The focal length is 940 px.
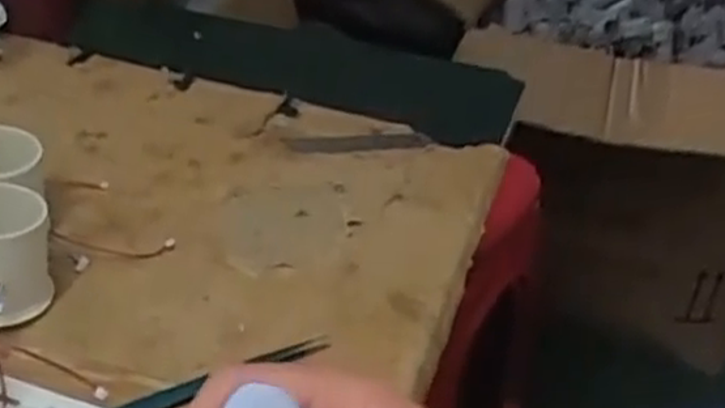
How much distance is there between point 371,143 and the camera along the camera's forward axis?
616 millimetres

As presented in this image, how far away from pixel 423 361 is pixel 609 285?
103.6cm

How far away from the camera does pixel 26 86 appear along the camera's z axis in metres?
0.62

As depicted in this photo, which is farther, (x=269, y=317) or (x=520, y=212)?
(x=520, y=212)

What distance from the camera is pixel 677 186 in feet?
4.43

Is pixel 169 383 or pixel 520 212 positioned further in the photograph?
pixel 520 212

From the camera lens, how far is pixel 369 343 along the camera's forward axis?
45.9cm

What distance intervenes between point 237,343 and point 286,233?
3.81 inches

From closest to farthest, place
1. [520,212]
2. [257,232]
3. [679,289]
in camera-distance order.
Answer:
[257,232]
[520,212]
[679,289]

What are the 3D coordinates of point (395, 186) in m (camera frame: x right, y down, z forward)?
(0.019, -0.011, 0.575)

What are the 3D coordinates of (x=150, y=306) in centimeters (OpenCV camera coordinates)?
(-10.6, 5.1, 46.0)

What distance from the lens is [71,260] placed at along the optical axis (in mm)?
479

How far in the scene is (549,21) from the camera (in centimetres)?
154.6

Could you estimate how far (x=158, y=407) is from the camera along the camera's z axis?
40.6cm

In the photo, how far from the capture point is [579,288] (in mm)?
1425

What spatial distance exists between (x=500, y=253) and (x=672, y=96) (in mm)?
448

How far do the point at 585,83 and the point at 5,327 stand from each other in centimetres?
124.5

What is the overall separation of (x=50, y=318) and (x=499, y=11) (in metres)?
1.23

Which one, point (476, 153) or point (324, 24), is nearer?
point (476, 153)

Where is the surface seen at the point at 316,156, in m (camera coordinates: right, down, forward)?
(-0.030, -0.030, 0.599)

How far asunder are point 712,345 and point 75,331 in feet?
4.44

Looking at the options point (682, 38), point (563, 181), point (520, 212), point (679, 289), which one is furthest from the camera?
point (682, 38)

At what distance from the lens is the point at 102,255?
19.19 inches
